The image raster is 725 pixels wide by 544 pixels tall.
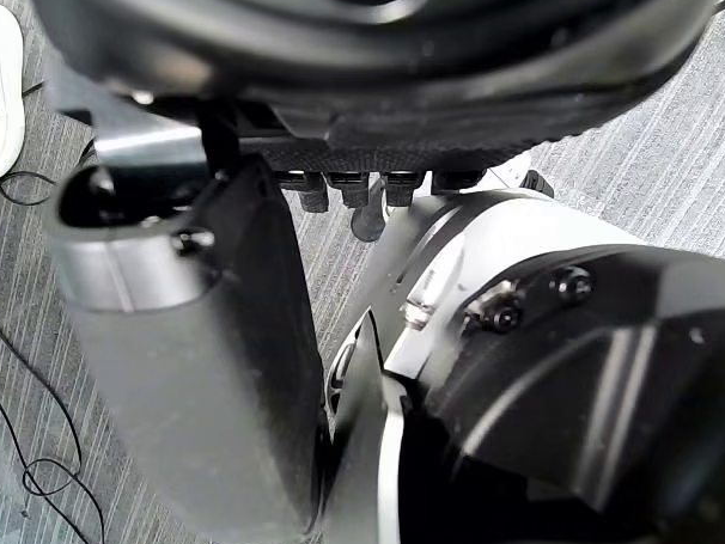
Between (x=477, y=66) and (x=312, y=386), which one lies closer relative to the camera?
(x=477, y=66)

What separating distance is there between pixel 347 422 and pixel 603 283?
66 mm

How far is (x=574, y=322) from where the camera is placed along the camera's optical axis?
66 mm

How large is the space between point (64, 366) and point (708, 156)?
3.900 feet

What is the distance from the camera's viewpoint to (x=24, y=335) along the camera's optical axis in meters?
0.734

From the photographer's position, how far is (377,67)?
4.5 cm

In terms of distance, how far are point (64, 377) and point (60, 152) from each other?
437 millimetres

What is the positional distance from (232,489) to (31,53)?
2.878 ft

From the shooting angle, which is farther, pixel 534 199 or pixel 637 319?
pixel 534 199

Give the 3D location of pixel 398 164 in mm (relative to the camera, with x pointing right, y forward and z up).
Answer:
(10, 100, 30)

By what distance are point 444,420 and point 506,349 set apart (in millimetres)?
19

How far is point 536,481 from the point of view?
0.198ft

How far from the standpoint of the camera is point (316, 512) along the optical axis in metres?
0.080

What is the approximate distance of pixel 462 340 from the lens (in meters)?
0.083

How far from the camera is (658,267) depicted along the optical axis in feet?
0.219

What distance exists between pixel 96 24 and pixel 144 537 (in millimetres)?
1066

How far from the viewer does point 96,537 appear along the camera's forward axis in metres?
0.814

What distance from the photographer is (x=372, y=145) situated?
0.063 m

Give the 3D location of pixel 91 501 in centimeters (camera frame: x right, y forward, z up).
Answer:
(-59.6, 79.8, -50.6)

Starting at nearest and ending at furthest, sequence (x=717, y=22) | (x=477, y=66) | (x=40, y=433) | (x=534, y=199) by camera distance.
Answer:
(x=477, y=66) < (x=534, y=199) < (x=717, y=22) < (x=40, y=433)

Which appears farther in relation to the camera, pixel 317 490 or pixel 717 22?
pixel 717 22

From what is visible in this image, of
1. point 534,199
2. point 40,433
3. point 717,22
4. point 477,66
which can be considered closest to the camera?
point 477,66

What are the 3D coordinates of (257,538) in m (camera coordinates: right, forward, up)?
(-0.021, 0.073, -0.054)
